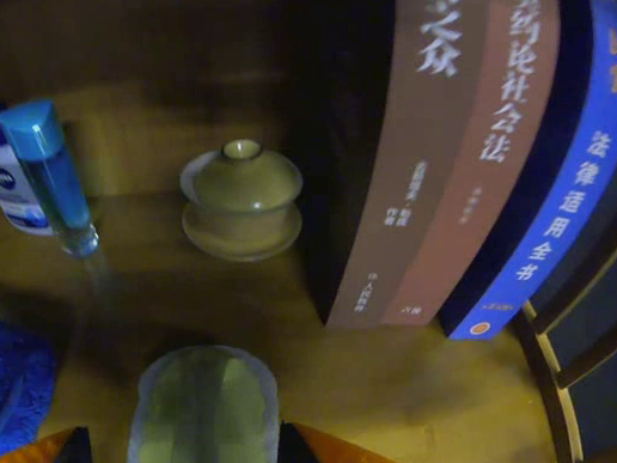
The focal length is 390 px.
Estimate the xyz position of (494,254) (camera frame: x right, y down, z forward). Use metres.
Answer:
(0.104, 0.010, 0.199)

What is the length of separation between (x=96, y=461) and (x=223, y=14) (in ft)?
1.069

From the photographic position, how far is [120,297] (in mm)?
237

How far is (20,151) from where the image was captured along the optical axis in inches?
7.10

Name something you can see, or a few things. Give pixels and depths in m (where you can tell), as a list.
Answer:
- clear blue bottle (54, 178)
- countertop (403, 394): 0.212 m

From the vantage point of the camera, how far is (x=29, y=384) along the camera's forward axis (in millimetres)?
151

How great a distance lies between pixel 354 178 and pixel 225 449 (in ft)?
0.502

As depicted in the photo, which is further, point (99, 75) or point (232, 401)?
point (99, 75)

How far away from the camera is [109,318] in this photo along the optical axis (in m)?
0.222

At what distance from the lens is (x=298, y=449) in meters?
0.120

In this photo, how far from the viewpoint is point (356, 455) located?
0.111 meters

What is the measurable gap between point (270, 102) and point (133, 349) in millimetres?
222

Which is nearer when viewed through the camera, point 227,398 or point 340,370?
point 227,398

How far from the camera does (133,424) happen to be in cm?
16.0

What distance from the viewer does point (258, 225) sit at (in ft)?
0.831

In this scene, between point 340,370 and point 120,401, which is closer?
point 120,401

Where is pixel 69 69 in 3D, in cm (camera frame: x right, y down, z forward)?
(-15.9, -14.4, 22.5)

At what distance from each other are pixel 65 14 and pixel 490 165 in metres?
0.276
